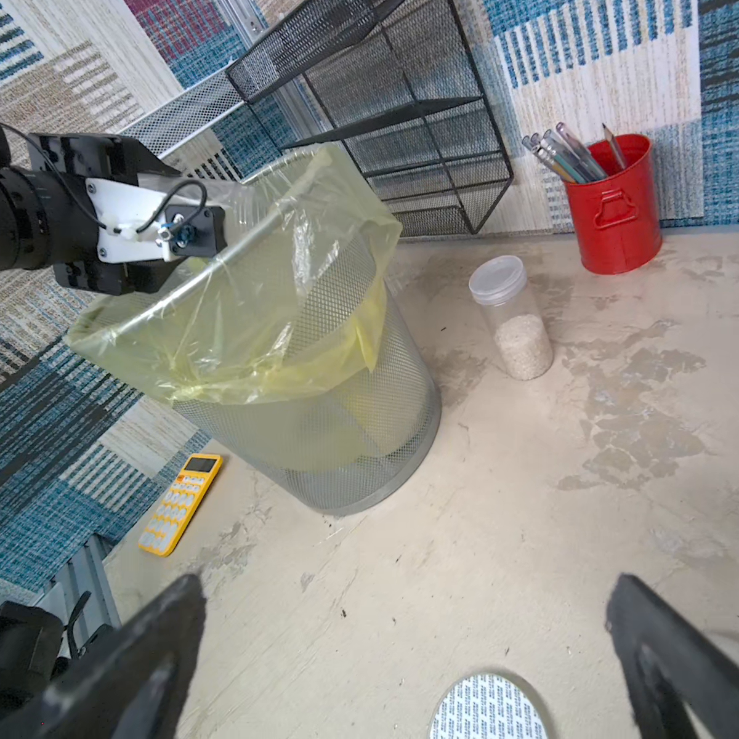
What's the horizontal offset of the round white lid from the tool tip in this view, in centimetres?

5.3 cm right

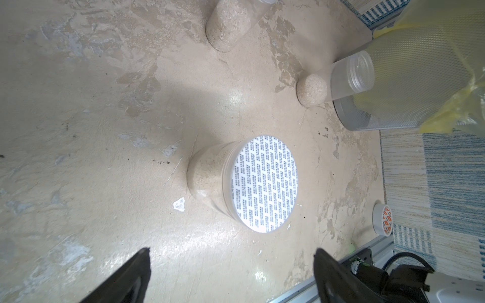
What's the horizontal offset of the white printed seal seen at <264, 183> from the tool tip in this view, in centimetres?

2.7 cm right

